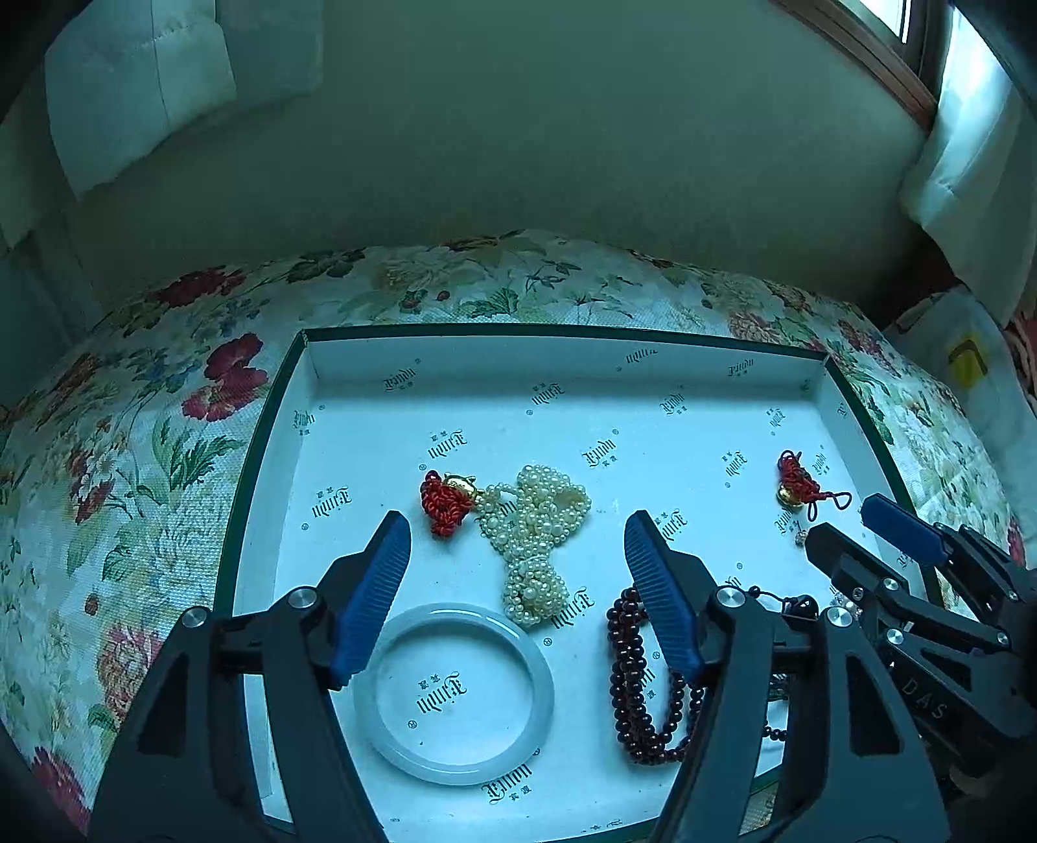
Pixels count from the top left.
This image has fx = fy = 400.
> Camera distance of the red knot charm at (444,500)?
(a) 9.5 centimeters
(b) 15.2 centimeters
(b)
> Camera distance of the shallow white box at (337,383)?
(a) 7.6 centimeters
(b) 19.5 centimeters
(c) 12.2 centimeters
(b)
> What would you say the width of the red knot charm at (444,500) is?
2.0 centimeters
